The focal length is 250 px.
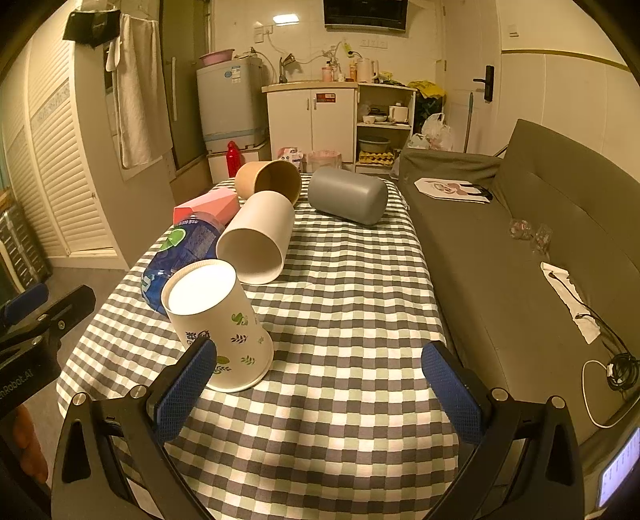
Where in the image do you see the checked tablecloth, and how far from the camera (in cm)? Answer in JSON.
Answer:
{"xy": [352, 304], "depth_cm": 23.2}

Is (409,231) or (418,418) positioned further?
(409,231)

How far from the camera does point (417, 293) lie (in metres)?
0.242

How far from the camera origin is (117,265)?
1.063 m

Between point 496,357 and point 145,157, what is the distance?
1683 millimetres

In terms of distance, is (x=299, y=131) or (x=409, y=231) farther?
(x=299, y=131)

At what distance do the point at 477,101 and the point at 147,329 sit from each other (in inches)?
77.52

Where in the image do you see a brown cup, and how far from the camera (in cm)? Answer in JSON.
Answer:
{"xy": [270, 180], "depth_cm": 40.0}

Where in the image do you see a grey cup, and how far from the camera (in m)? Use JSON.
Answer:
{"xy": [348, 196], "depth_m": 0.323}

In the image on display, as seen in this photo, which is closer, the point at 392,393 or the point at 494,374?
the point at 392,393

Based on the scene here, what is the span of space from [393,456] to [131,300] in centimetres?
31.6

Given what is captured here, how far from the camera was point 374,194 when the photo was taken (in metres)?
0.309

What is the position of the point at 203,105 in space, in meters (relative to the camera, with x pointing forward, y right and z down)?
(1.523, -0.955, -1.329)

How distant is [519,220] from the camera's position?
2.418 feet

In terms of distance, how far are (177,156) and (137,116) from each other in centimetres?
62.9

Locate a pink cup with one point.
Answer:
(208, 208)

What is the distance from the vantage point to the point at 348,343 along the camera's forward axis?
19.9 cm

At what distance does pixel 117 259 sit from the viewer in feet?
3.399

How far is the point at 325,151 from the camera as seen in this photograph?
1836mm

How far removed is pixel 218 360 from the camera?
0.145m

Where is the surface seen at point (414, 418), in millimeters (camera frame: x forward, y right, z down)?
(143, 67, 107)

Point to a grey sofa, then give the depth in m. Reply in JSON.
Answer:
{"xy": [520, 248], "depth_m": 0.640}

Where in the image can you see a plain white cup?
(258, 238)
